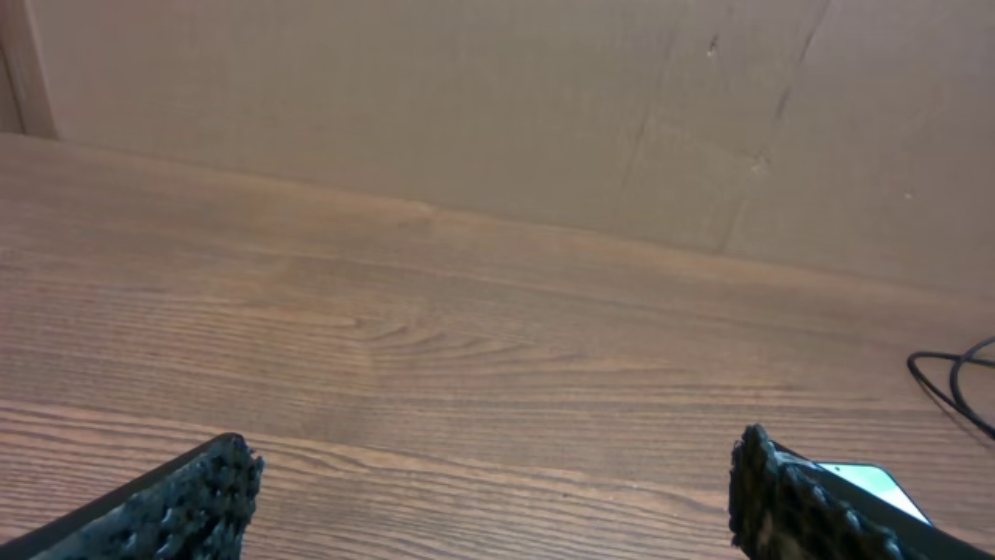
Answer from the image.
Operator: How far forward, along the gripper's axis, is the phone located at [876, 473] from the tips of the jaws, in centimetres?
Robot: 18
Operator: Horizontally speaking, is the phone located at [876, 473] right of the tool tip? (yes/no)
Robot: yes
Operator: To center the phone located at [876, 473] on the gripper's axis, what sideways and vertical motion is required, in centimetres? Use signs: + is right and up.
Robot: (25, -19)
